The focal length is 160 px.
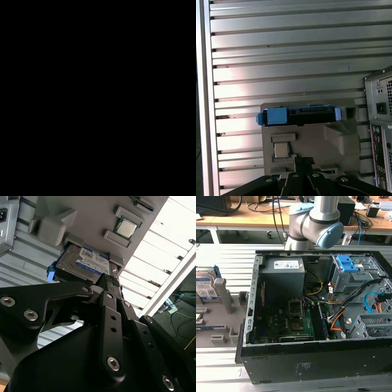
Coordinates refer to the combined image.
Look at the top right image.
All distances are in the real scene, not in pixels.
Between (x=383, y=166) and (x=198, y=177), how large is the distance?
1.24 meters

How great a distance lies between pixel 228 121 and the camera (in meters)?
0.37

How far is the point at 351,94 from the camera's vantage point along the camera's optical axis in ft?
1.26

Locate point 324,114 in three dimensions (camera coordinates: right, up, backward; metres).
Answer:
(0.041, -0.022, -0.223)

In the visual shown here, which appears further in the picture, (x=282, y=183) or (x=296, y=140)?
(x=296, y=140)

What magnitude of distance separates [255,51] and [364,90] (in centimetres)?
27.0

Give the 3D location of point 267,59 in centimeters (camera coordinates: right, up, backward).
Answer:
(-6.1, 9.2, -38.2)

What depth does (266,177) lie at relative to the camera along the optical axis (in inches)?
4.11

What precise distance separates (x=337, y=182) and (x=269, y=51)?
1.104 feet

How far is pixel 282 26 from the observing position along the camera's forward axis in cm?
38.8

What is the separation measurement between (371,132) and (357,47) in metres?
0.20

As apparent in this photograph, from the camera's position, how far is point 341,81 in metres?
0.38

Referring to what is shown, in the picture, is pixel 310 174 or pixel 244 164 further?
pixel 244 164

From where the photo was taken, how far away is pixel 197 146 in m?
1.12

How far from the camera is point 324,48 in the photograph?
388 mm

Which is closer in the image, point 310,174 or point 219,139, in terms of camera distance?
point 310,174

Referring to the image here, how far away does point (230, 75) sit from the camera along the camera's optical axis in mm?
376
